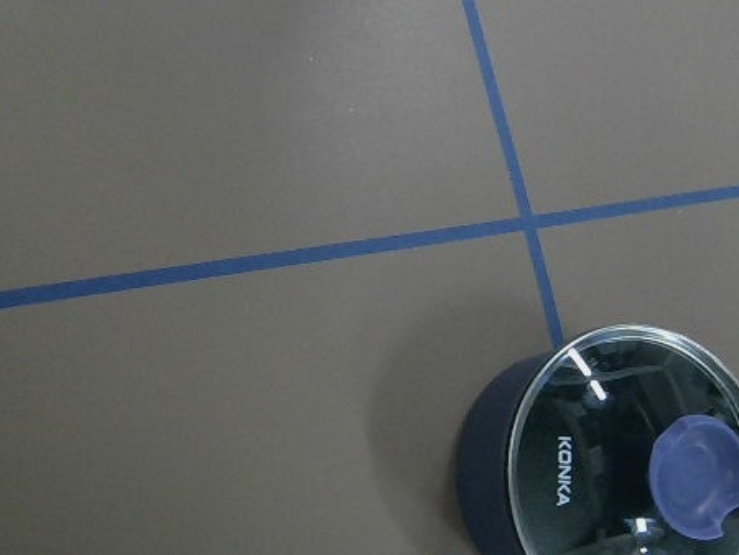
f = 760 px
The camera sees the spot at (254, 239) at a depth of 48.3 centimetres.
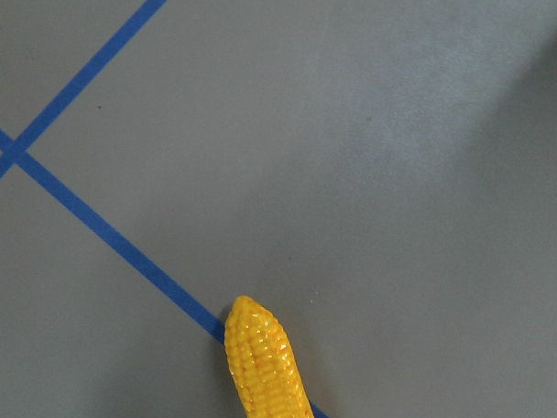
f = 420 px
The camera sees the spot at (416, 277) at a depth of 26.7 centimetres.
